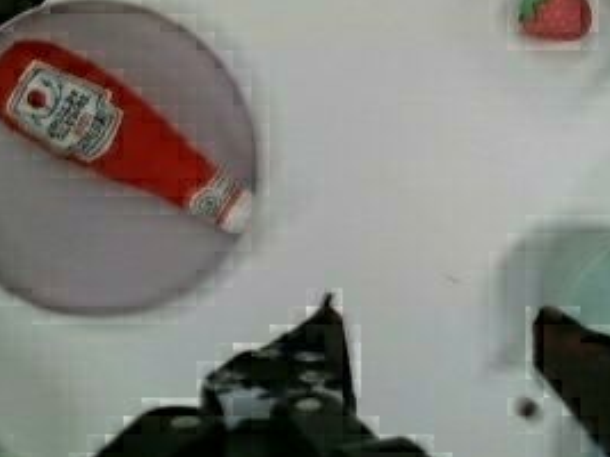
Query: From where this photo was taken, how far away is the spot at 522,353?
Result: Looks like 55.1 centimetres.
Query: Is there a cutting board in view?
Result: no
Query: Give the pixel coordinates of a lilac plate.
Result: 42,259
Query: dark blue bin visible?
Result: no
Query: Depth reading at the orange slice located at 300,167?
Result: There isn't an orange slice in this view.
